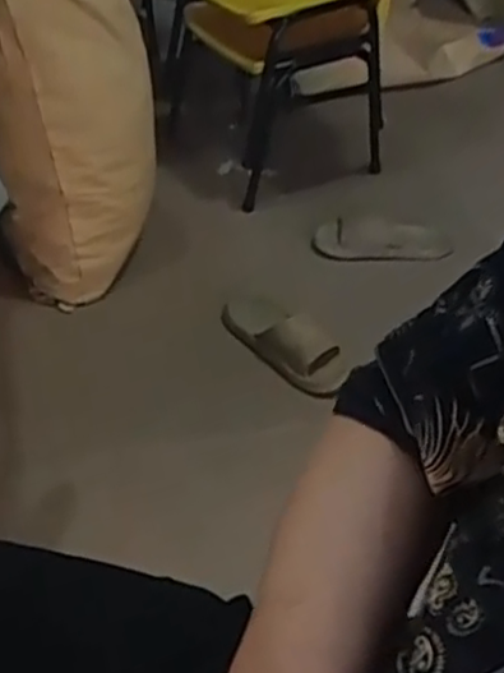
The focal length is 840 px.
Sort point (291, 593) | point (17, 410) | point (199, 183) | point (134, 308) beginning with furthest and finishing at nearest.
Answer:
point (199, 183) → point (134, 308) → point (17, 410) → point (291, 593)

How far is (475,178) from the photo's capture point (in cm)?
187.9

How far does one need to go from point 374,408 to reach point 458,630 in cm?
12.4

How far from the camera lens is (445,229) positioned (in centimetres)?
179.1

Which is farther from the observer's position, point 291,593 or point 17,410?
point 17,410

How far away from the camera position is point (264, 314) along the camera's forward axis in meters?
1.373

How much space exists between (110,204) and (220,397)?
1.256 feet

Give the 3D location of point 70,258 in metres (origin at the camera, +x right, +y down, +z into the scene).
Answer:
(-0.307, -0.132, 1.420)

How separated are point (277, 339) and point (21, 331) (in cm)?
43.0

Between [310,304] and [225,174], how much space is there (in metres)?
0.447

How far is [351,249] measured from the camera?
1529mm

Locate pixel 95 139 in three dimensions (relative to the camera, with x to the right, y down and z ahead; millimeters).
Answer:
(-248, -310, 1322)

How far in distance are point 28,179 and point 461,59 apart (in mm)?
1121

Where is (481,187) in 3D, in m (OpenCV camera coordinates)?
(0.509, -0.331, 1.872)

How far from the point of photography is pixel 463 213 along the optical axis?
5.975 feet

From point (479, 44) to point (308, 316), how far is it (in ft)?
3.399

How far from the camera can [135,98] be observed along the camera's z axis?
4.452ft

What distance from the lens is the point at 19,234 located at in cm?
139.5

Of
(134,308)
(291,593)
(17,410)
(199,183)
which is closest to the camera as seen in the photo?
(291,593)

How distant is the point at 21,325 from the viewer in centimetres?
141.6

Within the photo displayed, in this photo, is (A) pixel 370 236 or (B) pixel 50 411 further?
(A) pixel 370 236

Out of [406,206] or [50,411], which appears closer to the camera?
[50,411]

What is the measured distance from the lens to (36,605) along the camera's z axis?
1.901 feet
